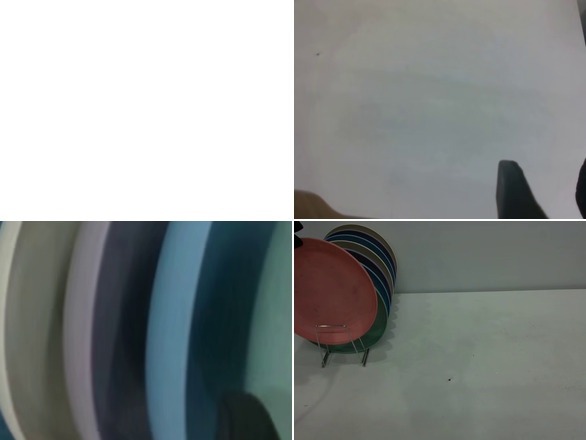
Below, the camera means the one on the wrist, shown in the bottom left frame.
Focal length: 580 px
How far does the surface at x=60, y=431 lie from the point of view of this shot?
27.8 cm.
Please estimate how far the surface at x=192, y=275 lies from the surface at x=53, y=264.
8.6 cm.
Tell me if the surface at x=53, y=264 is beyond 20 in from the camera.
No.
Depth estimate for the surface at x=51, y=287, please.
25.4 cm.
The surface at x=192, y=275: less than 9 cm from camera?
No.
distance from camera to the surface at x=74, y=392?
22.3 cm.
